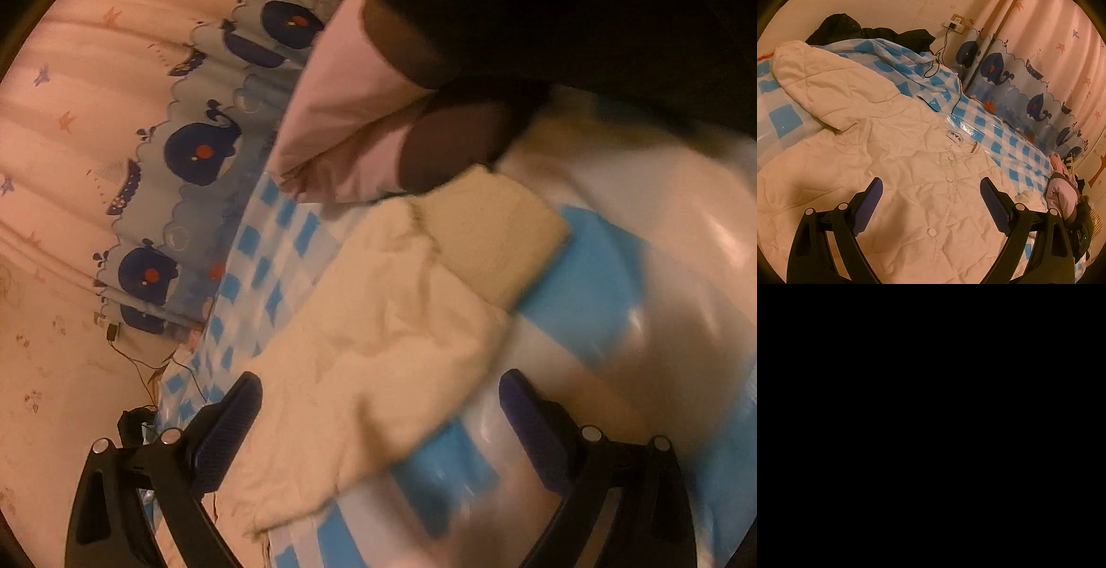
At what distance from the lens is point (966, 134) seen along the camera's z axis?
509 mm

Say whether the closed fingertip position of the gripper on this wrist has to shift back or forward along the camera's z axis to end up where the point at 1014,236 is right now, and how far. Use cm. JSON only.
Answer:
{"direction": "back", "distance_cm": 8.4}

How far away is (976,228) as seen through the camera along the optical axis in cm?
21.9

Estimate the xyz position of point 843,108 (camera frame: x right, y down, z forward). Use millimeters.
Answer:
(-154, -62, 200)

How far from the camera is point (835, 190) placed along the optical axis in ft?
0.484

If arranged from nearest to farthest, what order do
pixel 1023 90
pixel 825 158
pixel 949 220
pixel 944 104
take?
pixel 825 158, pixel 949 220, pixel 944 104, pixel 1023 90

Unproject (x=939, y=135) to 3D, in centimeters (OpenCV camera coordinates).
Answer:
(2.6, -2.1, 38.6)

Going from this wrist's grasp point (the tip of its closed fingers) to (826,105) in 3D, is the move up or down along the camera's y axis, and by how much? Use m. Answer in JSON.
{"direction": "up", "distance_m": 0.099}

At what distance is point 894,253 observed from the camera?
5.01 inches

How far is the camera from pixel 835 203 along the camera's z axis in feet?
0.442

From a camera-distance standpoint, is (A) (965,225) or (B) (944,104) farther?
(B) (944,104)

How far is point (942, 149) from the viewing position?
34.9cm

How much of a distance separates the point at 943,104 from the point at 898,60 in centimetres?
25.4

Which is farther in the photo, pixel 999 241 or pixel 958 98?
pixel 958 98

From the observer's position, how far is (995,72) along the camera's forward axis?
72.6 cm

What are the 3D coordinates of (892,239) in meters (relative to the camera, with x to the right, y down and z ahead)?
(-0.051, 0.129, 0.141)

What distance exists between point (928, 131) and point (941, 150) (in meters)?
0.061

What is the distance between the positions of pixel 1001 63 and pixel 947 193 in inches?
34.32

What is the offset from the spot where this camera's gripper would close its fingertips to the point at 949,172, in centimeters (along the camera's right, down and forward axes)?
(4.5, 3.2, 17.0)

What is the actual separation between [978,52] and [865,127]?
0.819 metres

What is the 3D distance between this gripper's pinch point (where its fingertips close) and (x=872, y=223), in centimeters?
10.9

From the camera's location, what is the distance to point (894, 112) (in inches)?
12.05

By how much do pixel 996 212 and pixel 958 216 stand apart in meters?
0.169

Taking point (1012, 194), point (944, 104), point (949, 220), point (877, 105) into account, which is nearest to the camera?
point (949, 220)

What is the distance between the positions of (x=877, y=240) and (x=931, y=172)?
0.165 metres

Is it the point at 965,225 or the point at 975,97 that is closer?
the point at 965,225

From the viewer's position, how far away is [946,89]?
545 millimetres
